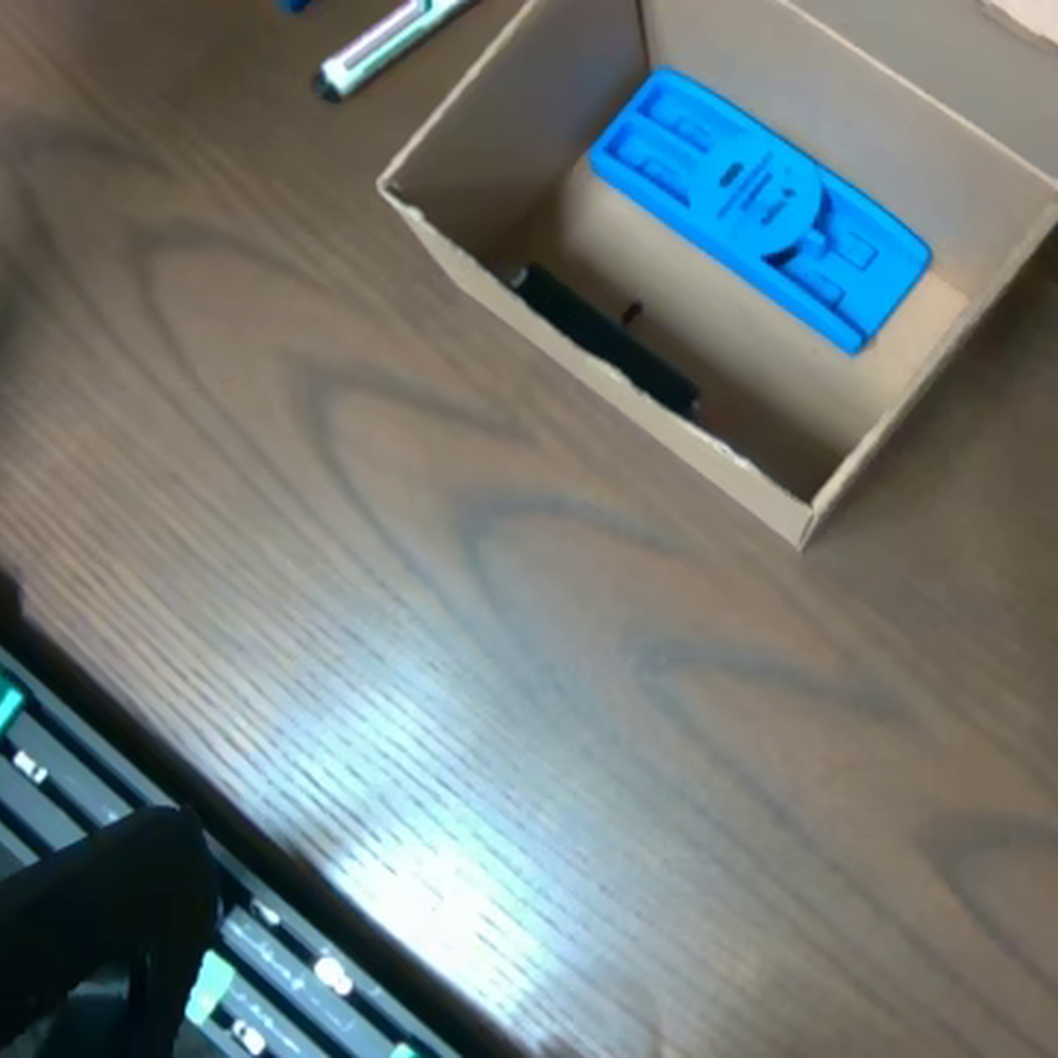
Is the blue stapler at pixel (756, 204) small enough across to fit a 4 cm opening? no
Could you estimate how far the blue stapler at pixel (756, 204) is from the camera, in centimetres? about 38.8 cm
